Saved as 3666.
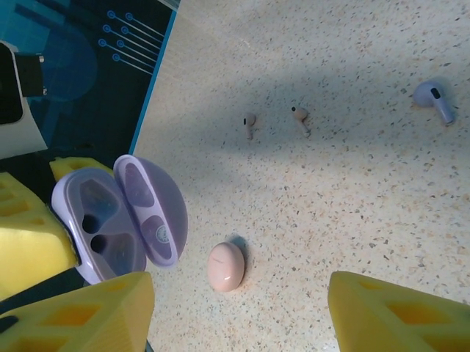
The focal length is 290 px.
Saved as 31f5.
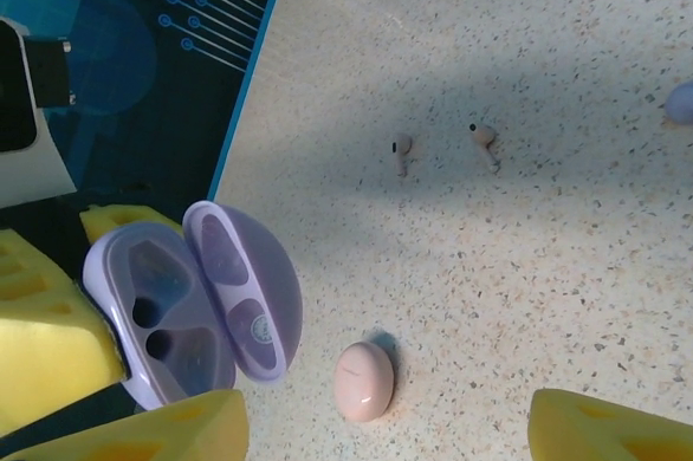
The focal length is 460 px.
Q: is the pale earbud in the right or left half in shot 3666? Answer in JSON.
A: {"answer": "right"}
